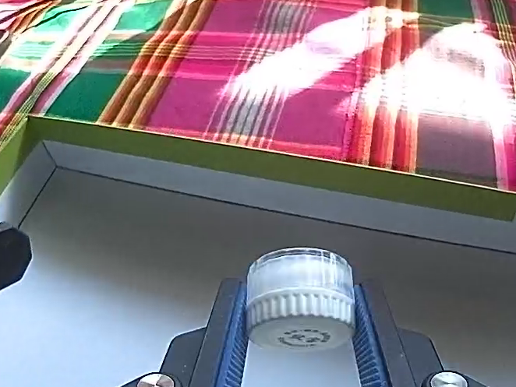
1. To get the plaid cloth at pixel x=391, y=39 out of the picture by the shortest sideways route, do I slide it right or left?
right
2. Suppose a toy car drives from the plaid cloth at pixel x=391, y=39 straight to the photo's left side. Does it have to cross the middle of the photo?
yes
